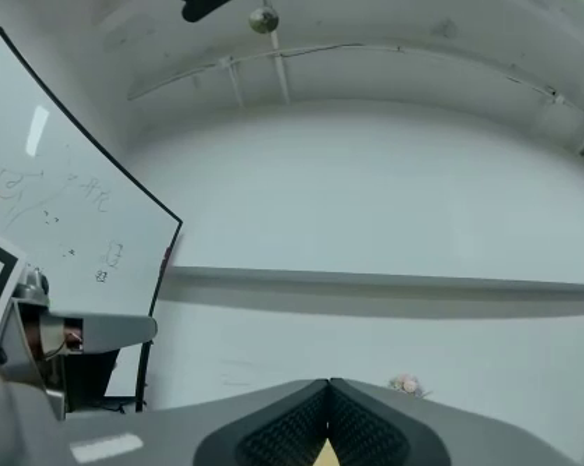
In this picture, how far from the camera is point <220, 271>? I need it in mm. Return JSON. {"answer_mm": 1029}
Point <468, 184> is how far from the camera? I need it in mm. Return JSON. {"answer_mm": 980}
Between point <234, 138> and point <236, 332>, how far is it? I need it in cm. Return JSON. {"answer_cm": 139.0}
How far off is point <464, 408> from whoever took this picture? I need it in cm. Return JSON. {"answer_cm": 51.5}
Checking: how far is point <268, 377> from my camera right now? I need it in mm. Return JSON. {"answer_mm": 806}
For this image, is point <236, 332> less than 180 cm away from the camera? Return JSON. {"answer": true}
